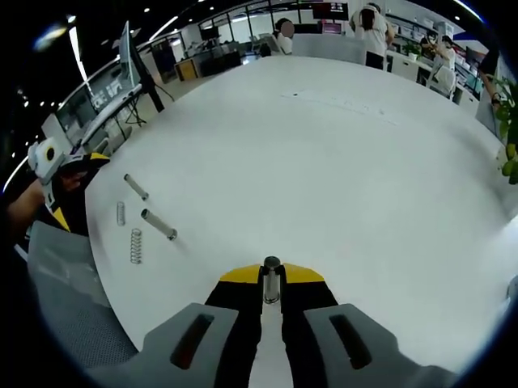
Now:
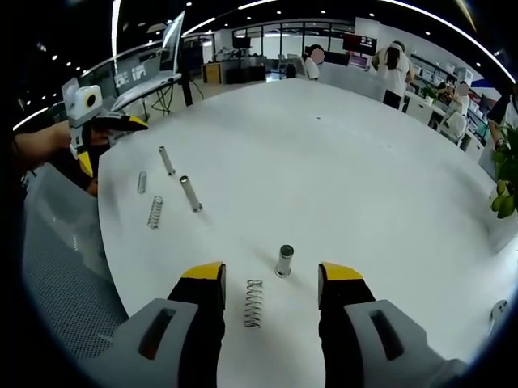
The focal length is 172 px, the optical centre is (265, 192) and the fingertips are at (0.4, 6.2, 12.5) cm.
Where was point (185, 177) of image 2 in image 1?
[146, 210]
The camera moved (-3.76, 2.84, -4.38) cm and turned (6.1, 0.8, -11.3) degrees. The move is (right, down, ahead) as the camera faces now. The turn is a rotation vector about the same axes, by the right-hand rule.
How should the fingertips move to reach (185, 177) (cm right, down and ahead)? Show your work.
Match in image 1: (146, 210)
Lens distortion: too large to triangulate
Depth by eye ≈ 19.7 cm
Right of the camera ≈ -9.9 cm
Down from the camera ≈ -1.8 cm
Offset = (right, down, depth) - fingertips = (-9.9, -1.8, 19.7) - (0.4, 6.2, 12.5) = (-10.3, -8.0, 7.2) cm
Is that point where the fingertips would close? no
